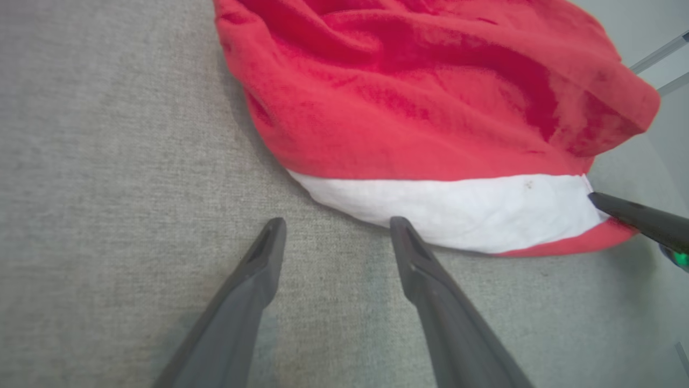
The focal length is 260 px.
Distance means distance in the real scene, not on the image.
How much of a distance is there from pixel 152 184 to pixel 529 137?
17.5 cm

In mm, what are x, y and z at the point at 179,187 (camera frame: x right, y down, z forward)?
(-58, -7, 91)

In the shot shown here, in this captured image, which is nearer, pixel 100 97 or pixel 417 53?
pixel 100 97

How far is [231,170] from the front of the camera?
0.100 meters

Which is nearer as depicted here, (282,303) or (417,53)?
(282,303)

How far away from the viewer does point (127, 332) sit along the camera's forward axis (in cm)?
7.6

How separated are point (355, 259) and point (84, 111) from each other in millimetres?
111

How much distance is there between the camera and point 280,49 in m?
0.098

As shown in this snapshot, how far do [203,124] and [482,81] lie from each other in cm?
13.2

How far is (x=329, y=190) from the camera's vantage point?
9.5 centimetres

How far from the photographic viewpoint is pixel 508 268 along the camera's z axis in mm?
148

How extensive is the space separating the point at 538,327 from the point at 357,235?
120mm

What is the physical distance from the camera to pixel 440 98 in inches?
4.54

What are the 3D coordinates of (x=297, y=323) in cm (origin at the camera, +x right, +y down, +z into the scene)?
(-1.8, 4.4, 9.9)

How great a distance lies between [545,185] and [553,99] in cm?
5.1

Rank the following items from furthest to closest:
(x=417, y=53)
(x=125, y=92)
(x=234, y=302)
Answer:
(x=417, y=53)
(x=125, y=92)
(x=234, y=302)

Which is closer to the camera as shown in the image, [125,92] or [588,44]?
[125,92]

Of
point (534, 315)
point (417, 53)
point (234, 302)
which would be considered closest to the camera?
point (234, 302)

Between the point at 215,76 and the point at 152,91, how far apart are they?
0.024m

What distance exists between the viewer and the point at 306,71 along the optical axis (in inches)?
4.04

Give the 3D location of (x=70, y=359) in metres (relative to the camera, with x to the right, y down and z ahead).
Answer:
(-0.077, 0.043, 0.069)

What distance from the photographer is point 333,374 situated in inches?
3.95

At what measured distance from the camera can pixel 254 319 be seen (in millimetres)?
73
